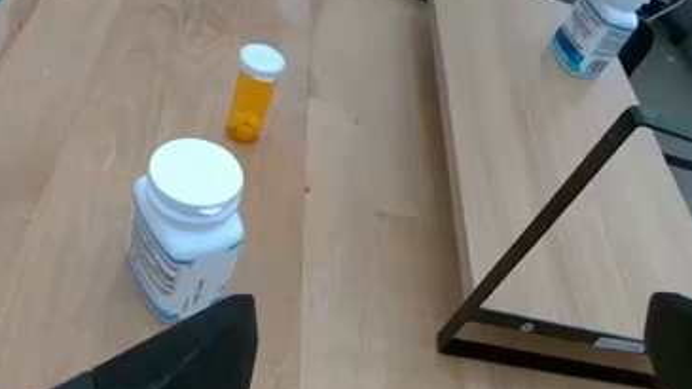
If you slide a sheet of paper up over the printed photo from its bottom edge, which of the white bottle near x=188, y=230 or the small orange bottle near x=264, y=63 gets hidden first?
the white bottle

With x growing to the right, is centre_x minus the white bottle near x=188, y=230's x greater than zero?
yes

